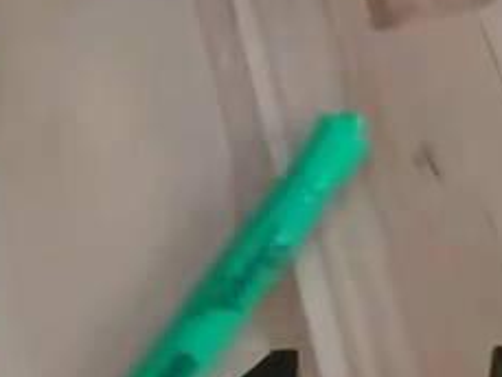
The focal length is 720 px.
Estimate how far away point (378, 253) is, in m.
0.222
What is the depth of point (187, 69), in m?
0.236
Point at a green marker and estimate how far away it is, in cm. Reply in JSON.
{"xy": [169, 373], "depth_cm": 20.1}
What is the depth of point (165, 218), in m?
0.226
